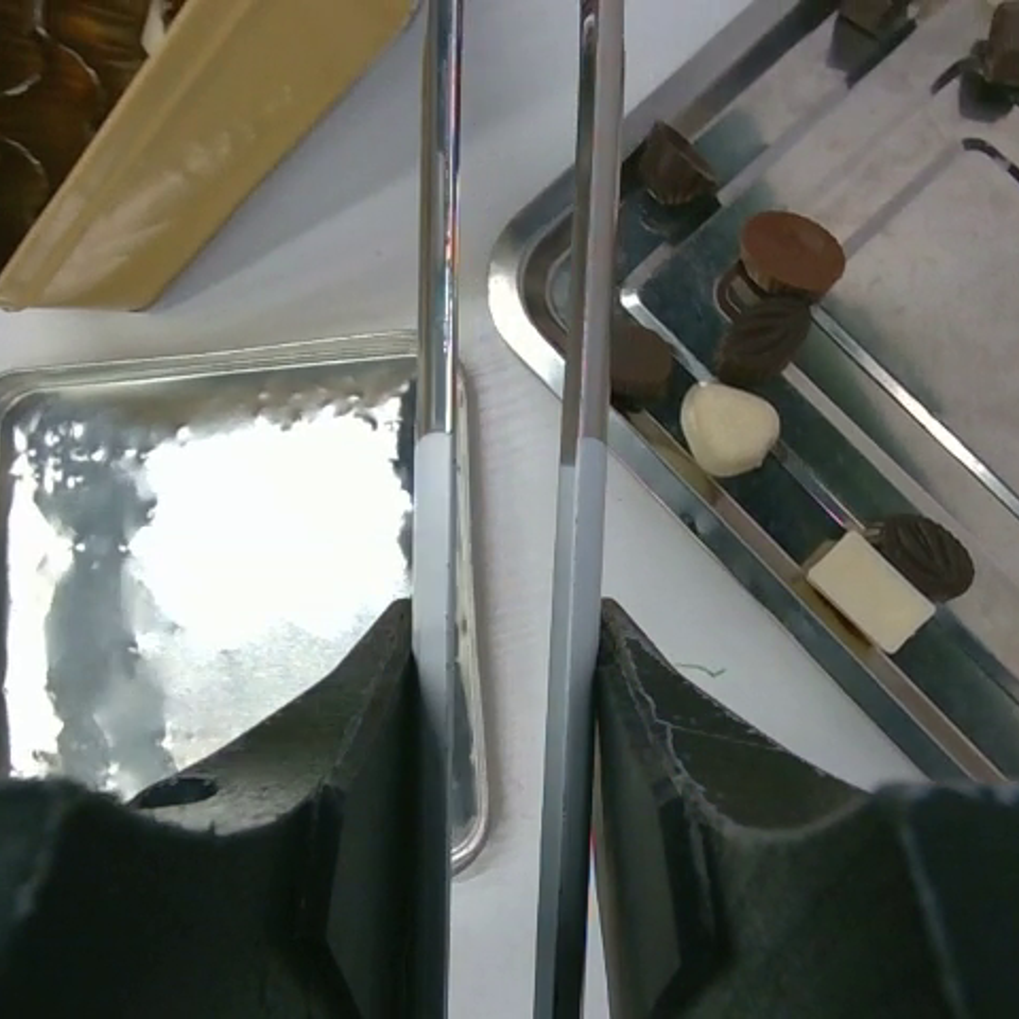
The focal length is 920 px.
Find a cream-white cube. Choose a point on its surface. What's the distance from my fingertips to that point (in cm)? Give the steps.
Where the fingertips would meet: at (505, 616), depth ≈ 15.0 cm
Cream-white cube: at (854, 578), depth ≈ 29.0 cm
Forward = object depth - fingertip depth = 29.0 - 15.0 = 14.0 cm
Right of the fingertips ≈ 10.9 cm
Down from the fingertips ≈ 0.4 cm
Straight-line distance = √(forward² + right² + down²) = √(14.0² + 10.9² + 0.4²) = 17.7 cm
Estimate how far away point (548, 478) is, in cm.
32.0
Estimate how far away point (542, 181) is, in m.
0.33
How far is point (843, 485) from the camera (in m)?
0.31
